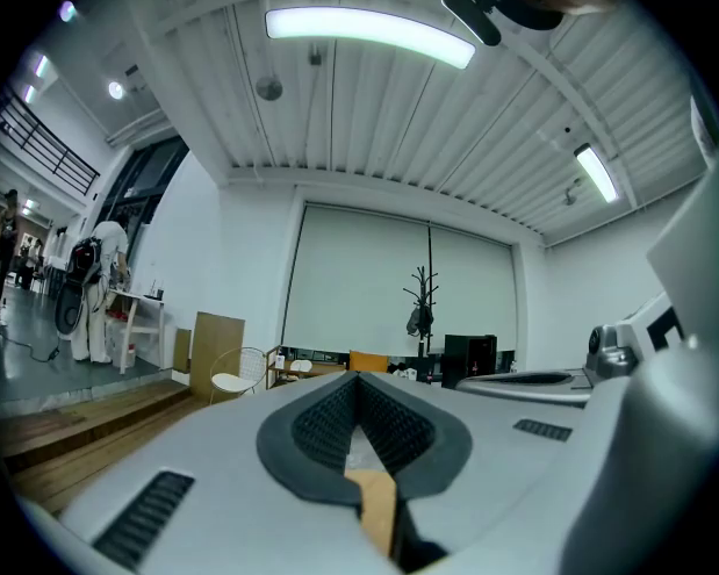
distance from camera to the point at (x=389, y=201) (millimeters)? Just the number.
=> 2180
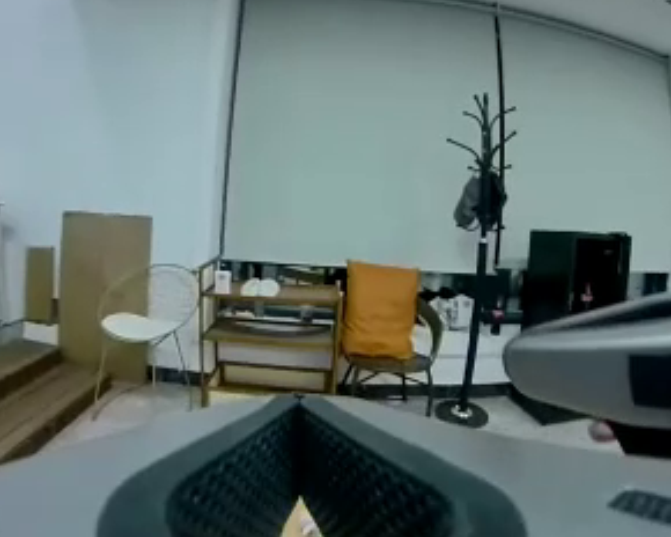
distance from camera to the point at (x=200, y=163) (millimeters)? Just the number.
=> 1828
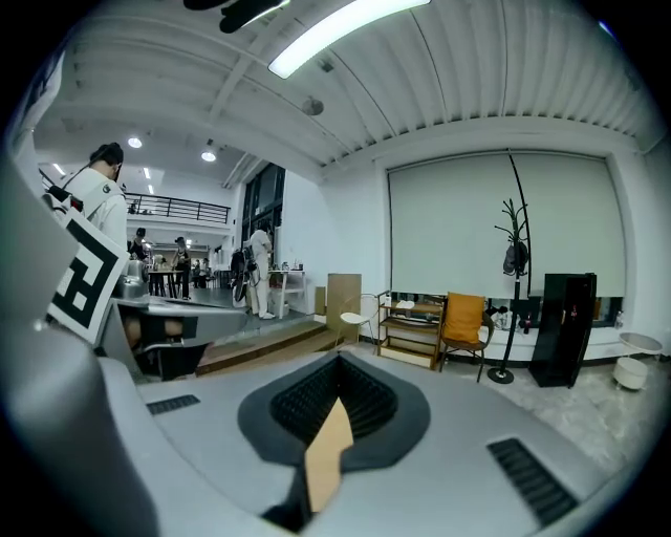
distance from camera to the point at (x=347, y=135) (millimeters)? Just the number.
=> 1875
